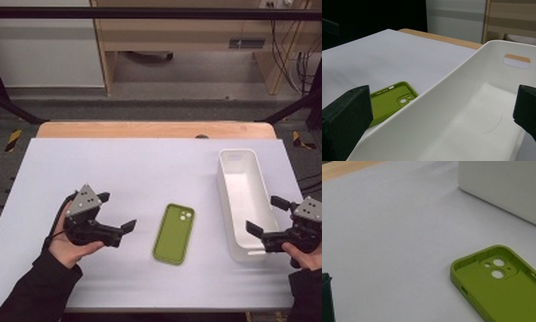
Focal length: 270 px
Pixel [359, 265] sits 278 millimeters from the camera.
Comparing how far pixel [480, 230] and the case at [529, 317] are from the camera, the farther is pixel [480, 230].
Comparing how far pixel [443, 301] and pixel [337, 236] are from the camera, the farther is pixel [337, 236].
